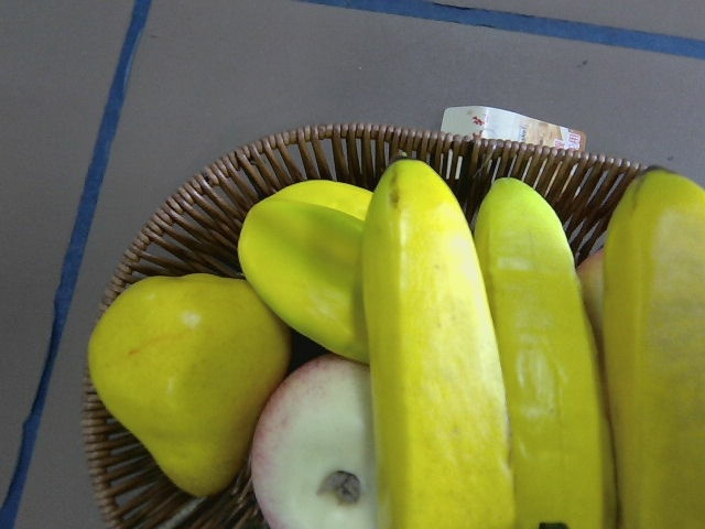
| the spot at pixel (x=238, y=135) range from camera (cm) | 27.4 |
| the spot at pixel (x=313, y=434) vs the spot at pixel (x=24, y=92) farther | spot at pixel (x=24, y=92) |
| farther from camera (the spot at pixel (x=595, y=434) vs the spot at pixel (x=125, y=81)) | spot at pixel (x=125, y=81) |
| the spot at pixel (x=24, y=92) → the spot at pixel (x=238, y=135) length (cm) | 12.8 |
